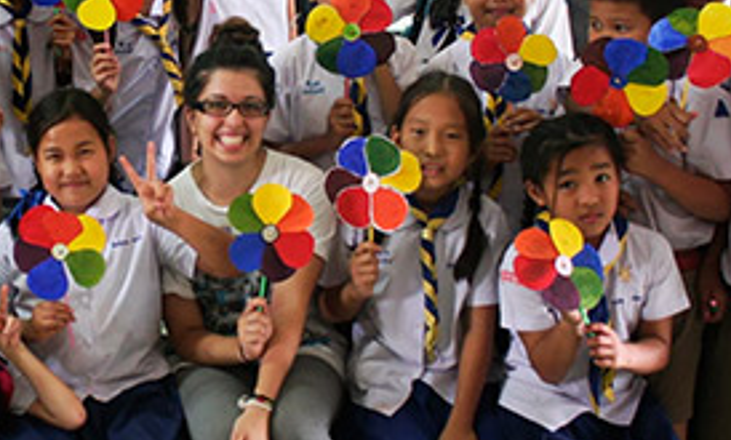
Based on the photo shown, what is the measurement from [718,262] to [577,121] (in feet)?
1.58

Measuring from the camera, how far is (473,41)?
2545 millimetres

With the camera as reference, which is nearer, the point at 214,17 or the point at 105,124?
the point at 105,124

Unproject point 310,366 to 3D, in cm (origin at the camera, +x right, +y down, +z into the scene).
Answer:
(-11, 30, 258)

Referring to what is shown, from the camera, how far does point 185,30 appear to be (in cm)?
319

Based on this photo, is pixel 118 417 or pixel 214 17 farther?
pixel 214 17

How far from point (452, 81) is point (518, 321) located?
50cm

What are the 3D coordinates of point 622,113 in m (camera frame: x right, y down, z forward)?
(0.49, -0.21, 2.48)

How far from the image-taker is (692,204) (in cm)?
258

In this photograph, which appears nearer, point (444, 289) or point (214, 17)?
point (444, 289)

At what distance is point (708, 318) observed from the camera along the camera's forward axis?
104 inches

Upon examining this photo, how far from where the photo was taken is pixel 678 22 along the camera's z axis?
2442 mm

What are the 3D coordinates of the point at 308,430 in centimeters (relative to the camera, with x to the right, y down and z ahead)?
(-11, 41, 245)

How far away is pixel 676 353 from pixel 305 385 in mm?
751

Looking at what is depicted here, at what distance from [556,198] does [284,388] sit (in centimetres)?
65

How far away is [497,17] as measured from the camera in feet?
9.28

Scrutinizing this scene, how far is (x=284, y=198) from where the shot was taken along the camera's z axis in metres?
2.21

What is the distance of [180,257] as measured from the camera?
252 centimetres

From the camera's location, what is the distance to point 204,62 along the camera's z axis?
257 cm

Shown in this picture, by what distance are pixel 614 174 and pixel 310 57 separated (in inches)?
32.6

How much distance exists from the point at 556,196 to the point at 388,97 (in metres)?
0.57
